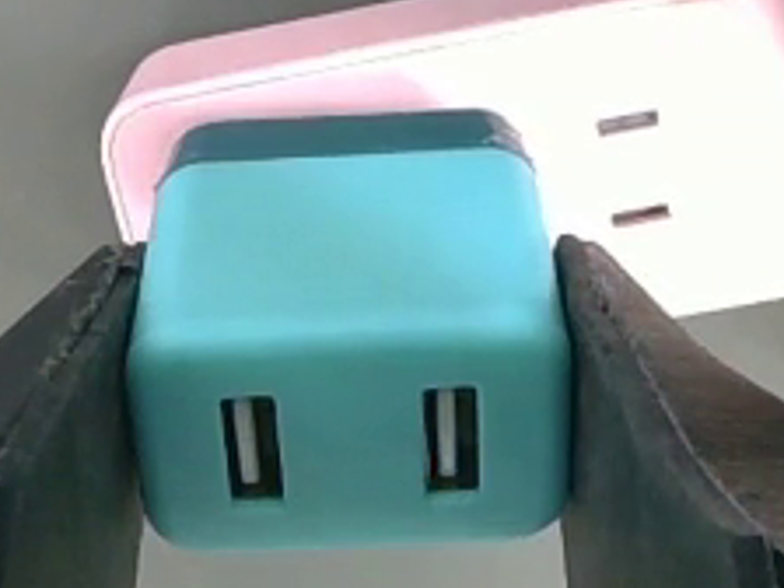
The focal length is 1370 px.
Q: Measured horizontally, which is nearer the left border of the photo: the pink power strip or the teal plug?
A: The teal plug.
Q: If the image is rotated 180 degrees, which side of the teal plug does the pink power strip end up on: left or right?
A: Left.
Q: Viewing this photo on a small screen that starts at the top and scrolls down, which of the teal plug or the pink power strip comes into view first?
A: The pink power strip.
